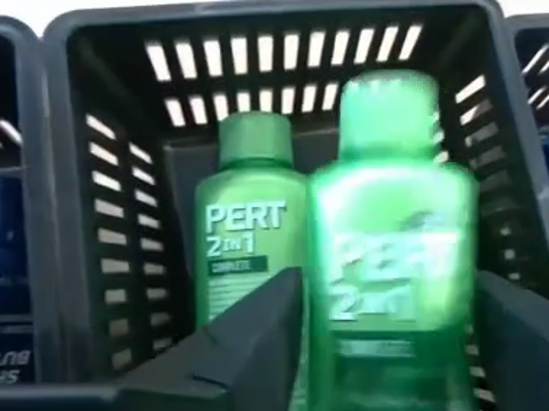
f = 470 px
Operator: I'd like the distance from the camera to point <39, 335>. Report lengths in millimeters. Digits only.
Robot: 104
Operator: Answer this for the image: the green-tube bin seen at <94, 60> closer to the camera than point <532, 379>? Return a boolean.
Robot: false
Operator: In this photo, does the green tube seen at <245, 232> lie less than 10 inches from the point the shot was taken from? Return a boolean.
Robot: true
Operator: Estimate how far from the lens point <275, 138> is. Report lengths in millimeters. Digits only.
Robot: 146
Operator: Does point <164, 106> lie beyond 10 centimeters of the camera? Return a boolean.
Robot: true
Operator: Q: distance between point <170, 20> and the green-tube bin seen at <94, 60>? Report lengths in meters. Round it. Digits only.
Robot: 0.02
